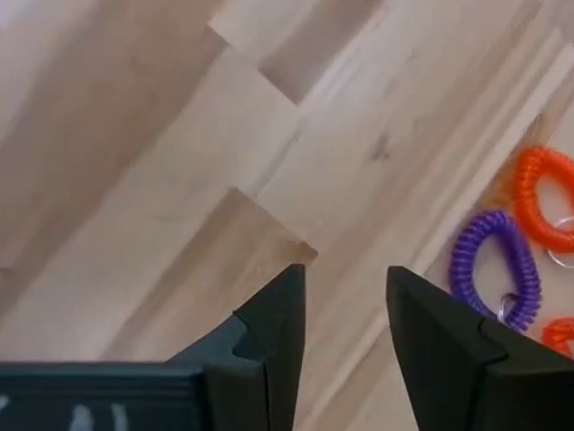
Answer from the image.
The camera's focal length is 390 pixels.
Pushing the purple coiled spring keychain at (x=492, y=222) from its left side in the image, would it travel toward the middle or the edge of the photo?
the edge
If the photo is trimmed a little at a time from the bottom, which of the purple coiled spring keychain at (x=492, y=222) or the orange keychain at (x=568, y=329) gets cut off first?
the orange keychain
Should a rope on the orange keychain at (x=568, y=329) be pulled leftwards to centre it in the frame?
yes
